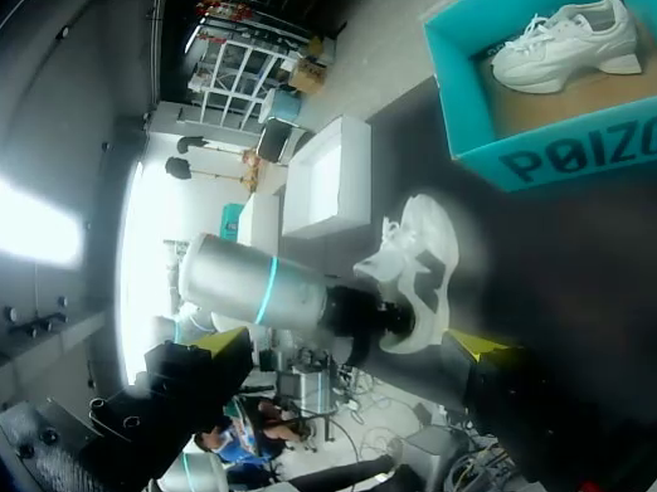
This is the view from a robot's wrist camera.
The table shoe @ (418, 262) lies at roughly 16.7 in from the camera.
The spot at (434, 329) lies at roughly 16.6 in from the camera.
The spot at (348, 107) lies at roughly 91.5 in from the camera.
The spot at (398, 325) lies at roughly 16.4 in from the camera.
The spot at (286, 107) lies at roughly 134.9 in from the camera.
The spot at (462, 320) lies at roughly 16.0 in from the camera.
